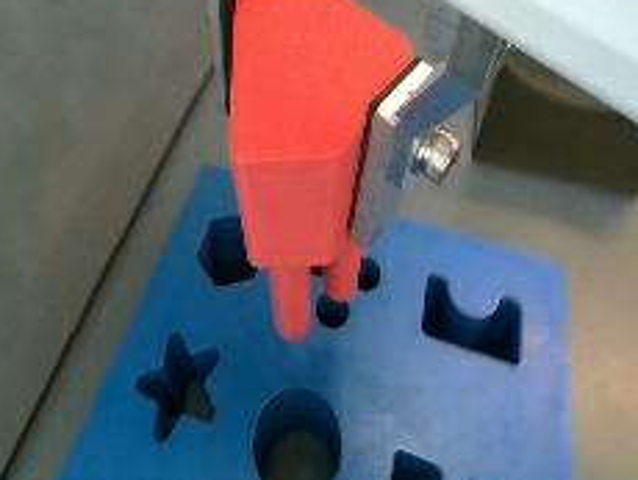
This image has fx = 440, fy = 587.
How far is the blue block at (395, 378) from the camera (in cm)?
22.5
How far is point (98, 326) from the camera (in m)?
0.307
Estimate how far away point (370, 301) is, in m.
0.242
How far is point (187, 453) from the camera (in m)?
0.211
